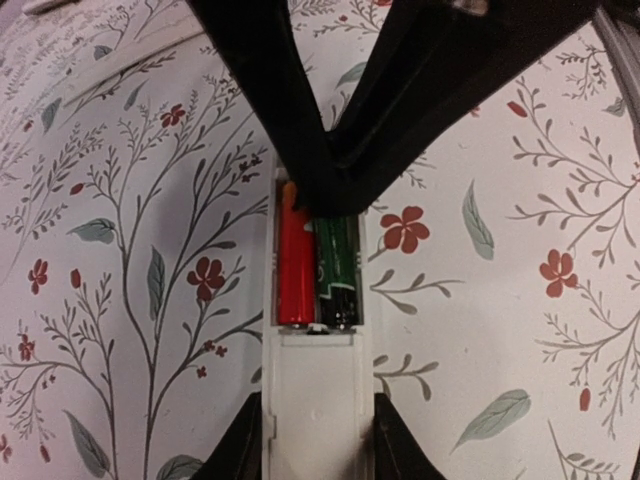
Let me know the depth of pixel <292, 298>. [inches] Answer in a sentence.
That's 3.5 in.

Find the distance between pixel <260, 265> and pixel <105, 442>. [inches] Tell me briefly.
Roughly 3.7 in.

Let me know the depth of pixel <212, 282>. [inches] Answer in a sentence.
I'd estimate 4.7 in.

